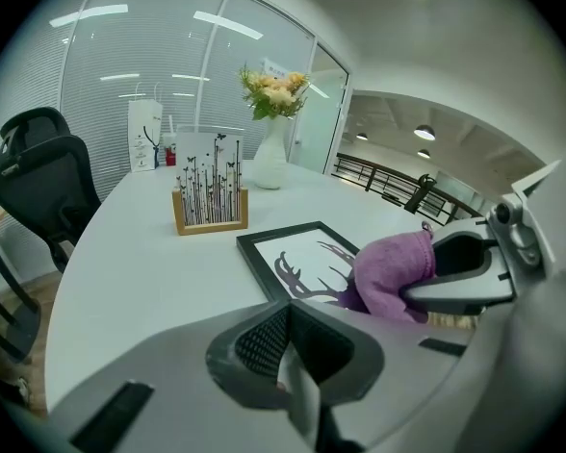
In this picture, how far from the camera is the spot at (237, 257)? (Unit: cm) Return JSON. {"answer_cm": 16.6}
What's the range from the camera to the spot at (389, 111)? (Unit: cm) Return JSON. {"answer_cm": 321.2}
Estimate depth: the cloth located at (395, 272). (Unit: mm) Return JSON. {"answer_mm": 102}
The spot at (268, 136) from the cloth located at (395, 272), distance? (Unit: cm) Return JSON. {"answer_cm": 40.5}
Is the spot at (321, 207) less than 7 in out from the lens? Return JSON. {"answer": false}
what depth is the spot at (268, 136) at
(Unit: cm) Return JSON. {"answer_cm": 35.5}
